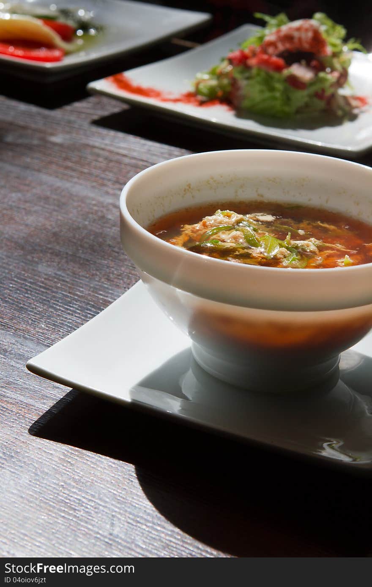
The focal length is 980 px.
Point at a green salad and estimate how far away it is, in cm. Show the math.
Position in the image: (286, 70)
Edge pixels: (193, 84), (364, 51)
Apparent size = sqrt((364 - 193)**2 + (84 - 51)**2) = 174 px
Physical size ~ 14.5 cm
Depth = focal length * physical size / apparent size = 980 * 14.5 / 174 = 81.7 cm
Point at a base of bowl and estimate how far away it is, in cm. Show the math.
Position in the image: (266, 373)
Edge pixels: (198, 364), (336, 376)
Apparent size = sqrt((336 - 198)**2 + (376 - 364)**2) = 139 px
Physical size ~ 6.9 cm
Depth = focal length * physical size / apparent size = 980 * 6.9 / 139 = 48.6 cm
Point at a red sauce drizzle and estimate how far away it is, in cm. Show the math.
Position in the image: (160, 94)
Edge pixels: (106, 78), (228, 107)
Apparent size = sqrt((228 - 106)**2 + (107 - 78)**2) = 125 px
Physical size ~ 10.4 cm
Depth = focal length * physical size / apparent size = 980 * 10.4 / 125 = 81.5 cm
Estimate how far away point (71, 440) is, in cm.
48.8
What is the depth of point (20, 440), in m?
0.49
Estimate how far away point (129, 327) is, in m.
0.53
